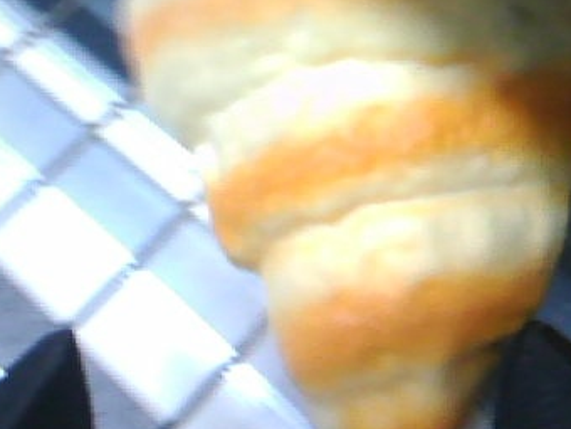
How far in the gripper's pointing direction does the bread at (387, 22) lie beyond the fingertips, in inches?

About 0.5in, forward only.

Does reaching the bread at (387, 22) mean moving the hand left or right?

Going by the photo, right.

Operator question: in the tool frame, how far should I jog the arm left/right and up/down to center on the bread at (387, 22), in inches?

It's 0.4in to the right and 2.0in up.

